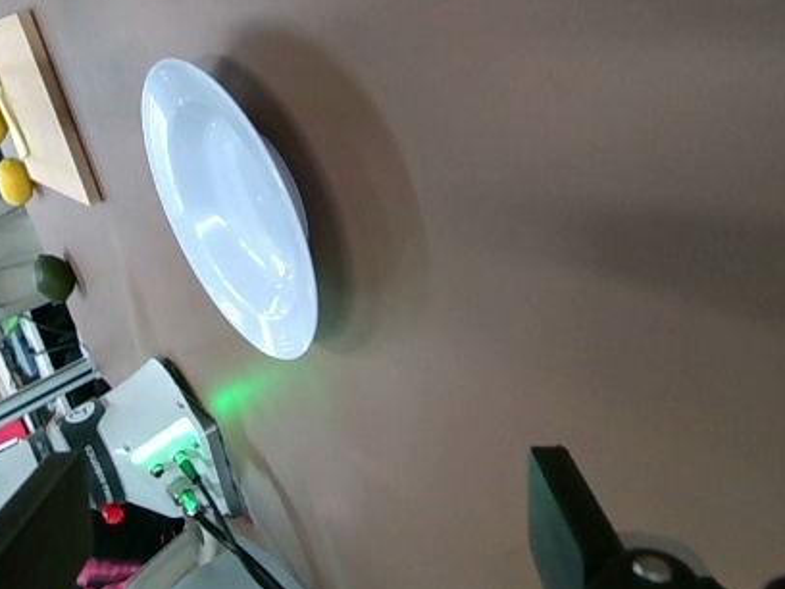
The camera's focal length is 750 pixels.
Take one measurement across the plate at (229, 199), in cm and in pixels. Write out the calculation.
Physical span ≈ 21.0 cm
Opposite edges: (157, 64), (306, 346)
Span in the image = √((306 - 157)² + (346 - 64)²) = 319 px
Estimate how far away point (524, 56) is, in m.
0.29
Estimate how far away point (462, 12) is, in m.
0.30
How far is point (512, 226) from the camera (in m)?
0.33
